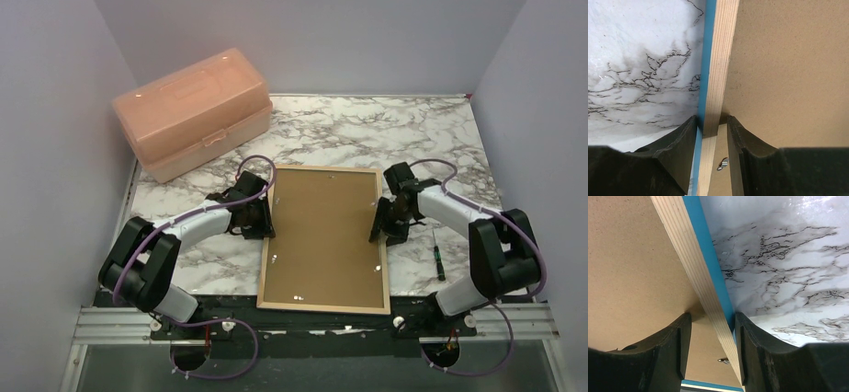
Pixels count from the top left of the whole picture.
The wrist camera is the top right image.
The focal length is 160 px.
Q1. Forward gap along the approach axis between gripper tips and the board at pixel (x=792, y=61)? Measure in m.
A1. 0.048 m along the approach axis.

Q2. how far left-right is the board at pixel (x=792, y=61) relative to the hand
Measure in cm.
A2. Roughly 7.8 cm right.

